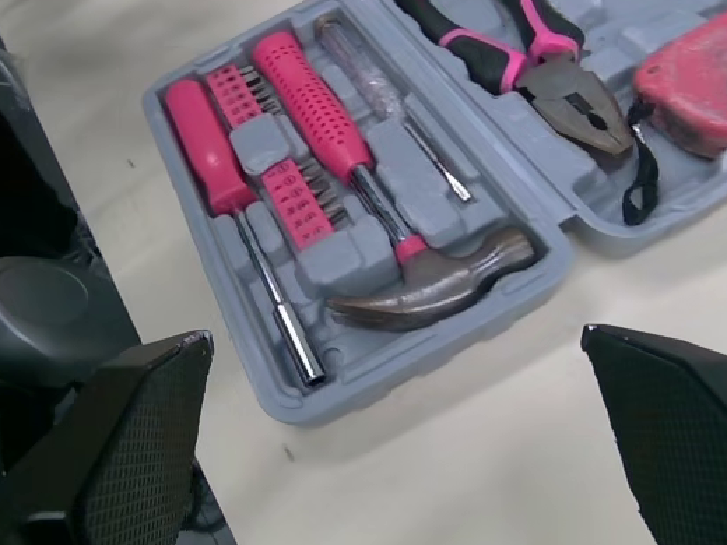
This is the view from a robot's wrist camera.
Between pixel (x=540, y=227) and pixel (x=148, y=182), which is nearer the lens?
pixel (x=540, y=227)
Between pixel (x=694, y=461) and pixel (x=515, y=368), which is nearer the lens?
pixel (x=694, y=461)
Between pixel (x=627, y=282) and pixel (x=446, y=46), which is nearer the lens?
pixel (x=627, y=282)
